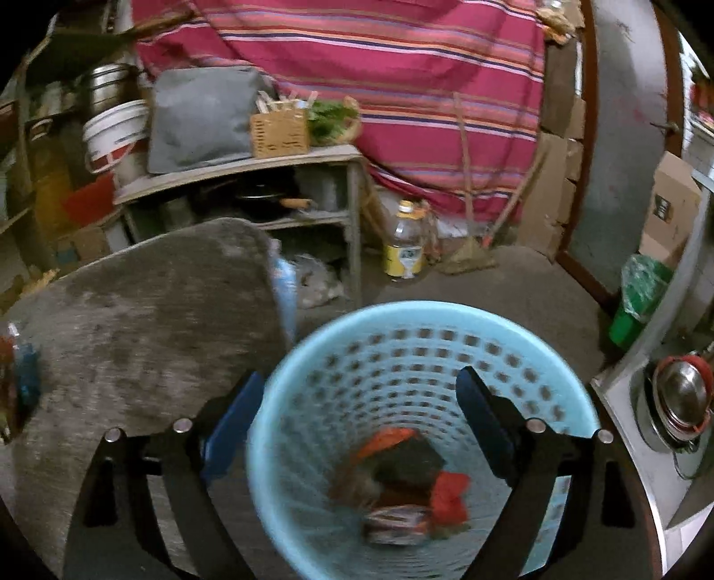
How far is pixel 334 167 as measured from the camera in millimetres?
714

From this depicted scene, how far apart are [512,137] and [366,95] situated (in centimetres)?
73.9

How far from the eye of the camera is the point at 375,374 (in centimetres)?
27.5

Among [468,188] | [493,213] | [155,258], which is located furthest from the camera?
[493,213]

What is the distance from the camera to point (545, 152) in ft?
3.53

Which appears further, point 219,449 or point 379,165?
point 379,165

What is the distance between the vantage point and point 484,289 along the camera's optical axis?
1.08 meters

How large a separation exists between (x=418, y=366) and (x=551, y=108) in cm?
153.4

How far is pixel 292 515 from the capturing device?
0.12 m

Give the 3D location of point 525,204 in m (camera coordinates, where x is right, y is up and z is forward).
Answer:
(0.928, 0.494, 1.267)

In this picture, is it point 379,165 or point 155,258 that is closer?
point 155,258

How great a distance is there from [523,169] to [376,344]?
1.41 m

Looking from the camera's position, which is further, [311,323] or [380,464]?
[311,323]

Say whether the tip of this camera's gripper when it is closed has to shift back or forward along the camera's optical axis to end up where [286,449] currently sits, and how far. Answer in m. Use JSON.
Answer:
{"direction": "forward", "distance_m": 0.035}

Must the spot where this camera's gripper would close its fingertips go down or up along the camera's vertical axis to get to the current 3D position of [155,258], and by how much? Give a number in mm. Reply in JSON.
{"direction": "up", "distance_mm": 89}

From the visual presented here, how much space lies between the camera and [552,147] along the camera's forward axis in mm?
1039

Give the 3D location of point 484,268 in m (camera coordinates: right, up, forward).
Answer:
(0.604, 0.115, 1.209)

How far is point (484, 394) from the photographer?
0.291 ft

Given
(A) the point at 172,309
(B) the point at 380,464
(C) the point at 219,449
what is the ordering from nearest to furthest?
(C) the point at 219,449 → (A) the point at 172,309 → (B) the point at 380,464

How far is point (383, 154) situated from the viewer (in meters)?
1.04

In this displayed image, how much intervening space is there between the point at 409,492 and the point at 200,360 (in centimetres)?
27.4

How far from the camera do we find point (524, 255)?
132.1 cm

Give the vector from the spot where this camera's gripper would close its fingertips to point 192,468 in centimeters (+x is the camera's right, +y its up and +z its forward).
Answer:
(-4.5, -1.0, -7.8)

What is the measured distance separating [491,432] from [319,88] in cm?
111.8

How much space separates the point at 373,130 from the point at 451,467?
3.660ft

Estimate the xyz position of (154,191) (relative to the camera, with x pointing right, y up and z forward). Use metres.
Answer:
(-0.594, 0.297, 0.598)

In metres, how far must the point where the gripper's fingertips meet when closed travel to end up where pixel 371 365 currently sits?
0.14
